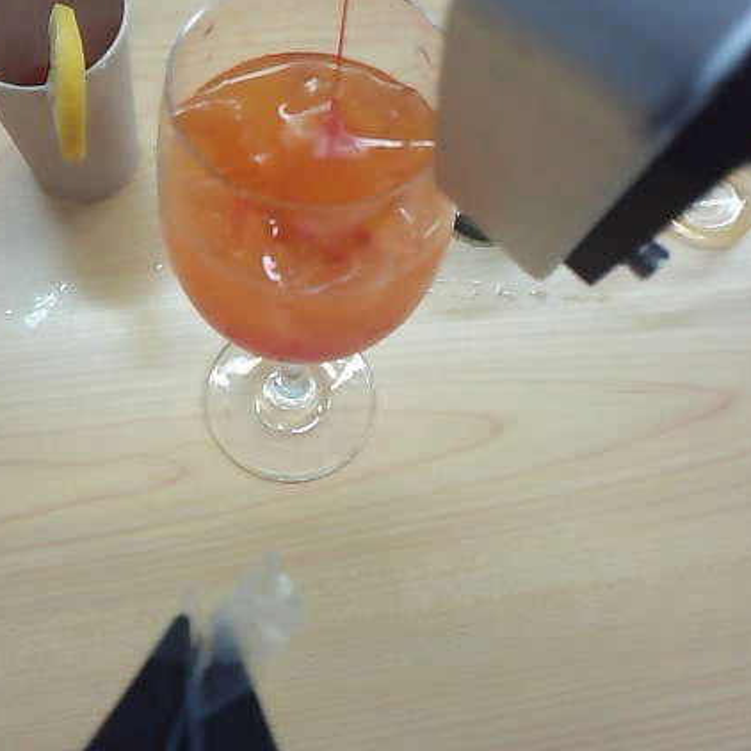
Question: Operator check: the lemon slice located at (66,47) left or right of TCP?
Answer: left

Question: How much should the hand move up or down, in its own frame, to line up with the lemon slice located at (66,47)? (Unit: mm)
Answer: 29 up

